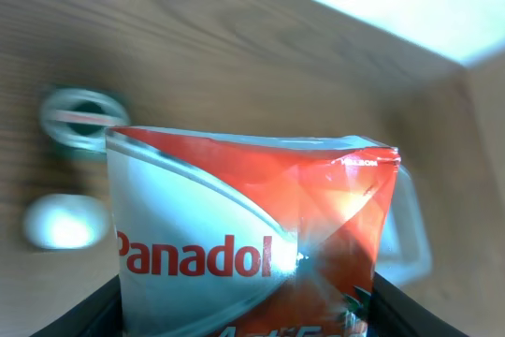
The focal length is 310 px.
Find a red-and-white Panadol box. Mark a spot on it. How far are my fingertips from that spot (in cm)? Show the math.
Where the fingertips would meet: pixel (234, 277), depth ≈ 9.5 cm
Red-and-white Panadol box: pixel (249, 213), depth ≈ 6.8 cm
Forward = object depth - fingertip depth = 6.8 - 9.5 = -2.7 cm
Right of the fingertips ≈ 0.4 cm
Down from the fingertips ≈ -2.4 cm
Distance = sqrt(forward^2 + right^2 + down^2) = sqrt((-2.7)^2 + 0.4^2 + (-2.4)^2) = 3.6 cm
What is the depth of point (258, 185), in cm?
6.8
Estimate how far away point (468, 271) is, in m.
0.618
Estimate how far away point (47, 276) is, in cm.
24.7
